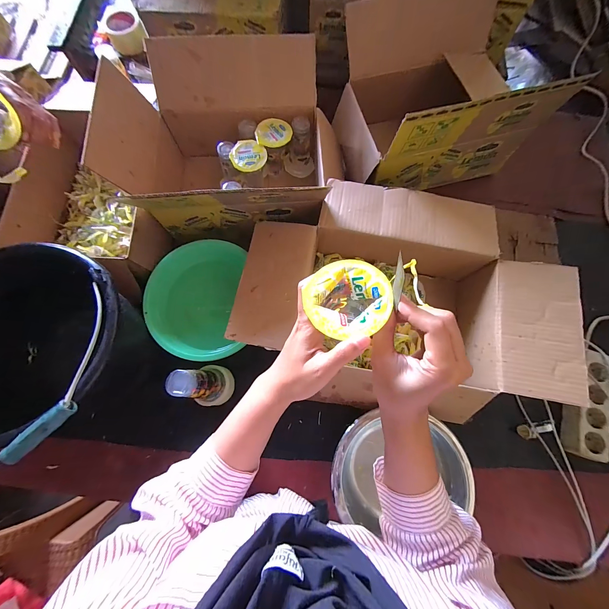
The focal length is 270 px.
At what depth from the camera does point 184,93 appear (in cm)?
56.0

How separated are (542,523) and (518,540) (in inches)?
2.14

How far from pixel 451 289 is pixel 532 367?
0.214m

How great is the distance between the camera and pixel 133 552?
223mm

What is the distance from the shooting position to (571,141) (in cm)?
71.6

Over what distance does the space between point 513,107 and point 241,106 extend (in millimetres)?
526

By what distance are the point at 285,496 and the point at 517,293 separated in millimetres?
501

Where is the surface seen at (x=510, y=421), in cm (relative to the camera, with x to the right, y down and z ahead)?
(40.5, 22.8, 53.3)

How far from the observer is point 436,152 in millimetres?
548

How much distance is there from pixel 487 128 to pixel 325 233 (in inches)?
14.36

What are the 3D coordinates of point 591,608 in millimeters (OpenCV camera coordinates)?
(690, 730, 656)

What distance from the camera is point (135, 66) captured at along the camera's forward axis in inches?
29.19

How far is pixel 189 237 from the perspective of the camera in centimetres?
61.5

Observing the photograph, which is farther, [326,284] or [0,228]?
[0,228]

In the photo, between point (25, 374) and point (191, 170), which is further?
point (191, 170)

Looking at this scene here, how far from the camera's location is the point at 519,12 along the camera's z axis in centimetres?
58.5

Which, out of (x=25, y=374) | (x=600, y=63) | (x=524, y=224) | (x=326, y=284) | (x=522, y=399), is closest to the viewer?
(x=326, y=284)

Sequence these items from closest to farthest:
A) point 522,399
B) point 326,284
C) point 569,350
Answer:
point 326,284, point 569,350, point 522,399

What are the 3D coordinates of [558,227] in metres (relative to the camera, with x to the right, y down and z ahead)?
(0.611, -0.186, 0.648)

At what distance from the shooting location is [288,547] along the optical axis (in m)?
0.199

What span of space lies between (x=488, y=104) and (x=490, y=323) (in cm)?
36.2

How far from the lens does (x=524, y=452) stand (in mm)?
520

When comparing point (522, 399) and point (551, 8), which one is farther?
point (551, 8)
